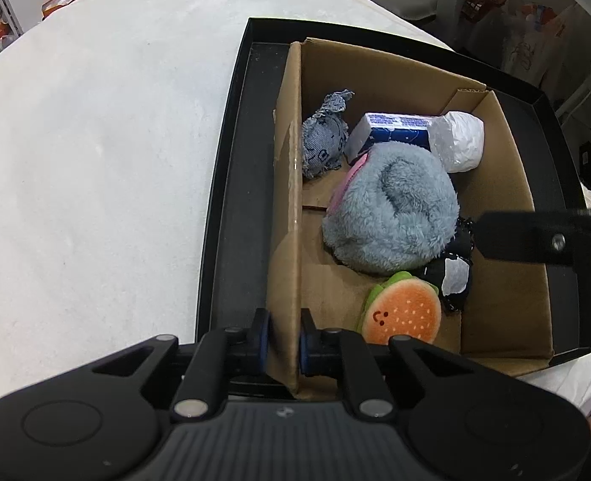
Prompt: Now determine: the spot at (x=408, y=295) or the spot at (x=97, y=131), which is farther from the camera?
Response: the spot at (x=97, y=131)

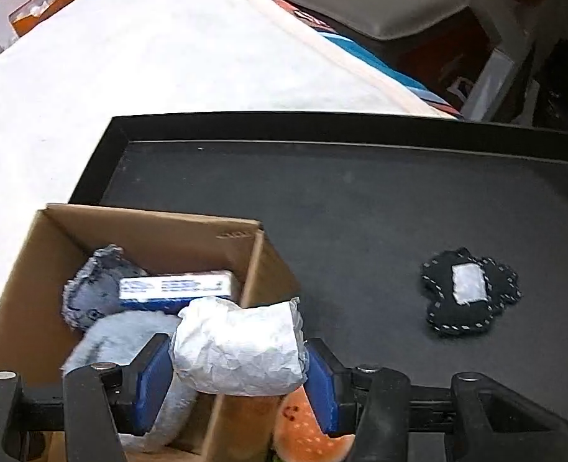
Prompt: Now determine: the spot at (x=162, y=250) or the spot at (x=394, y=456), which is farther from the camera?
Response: the spot at (x=162, y=250)

